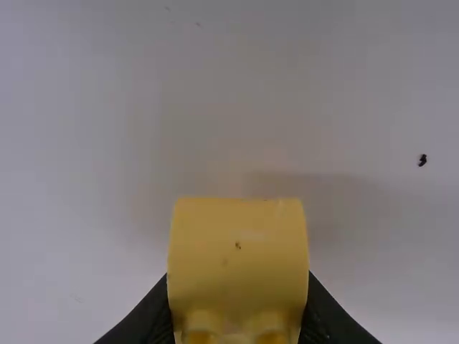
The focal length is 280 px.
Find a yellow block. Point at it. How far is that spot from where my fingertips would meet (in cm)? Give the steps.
Where the fingertips would meet: pixel (237, 276), depth: about 9.5 cm
Yellow block: pixel (238, 263), depth: about 6.9 cm
Ahead = object depth - fingertip depth = 6.9 - 9.5 = -2.6 cm
Right of the fingertips: about 0.0 cm
Down from the fingertips: about -1.3 cm
Distance = sqrt(ahead^2 + right^2 + down^2) = sqrt((-2.6)^2 + 0.0^2 + (-1.3)^2) = 2.9 cm
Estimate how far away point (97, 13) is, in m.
0.068
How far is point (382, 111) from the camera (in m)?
0.076
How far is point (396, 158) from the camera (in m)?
0.083
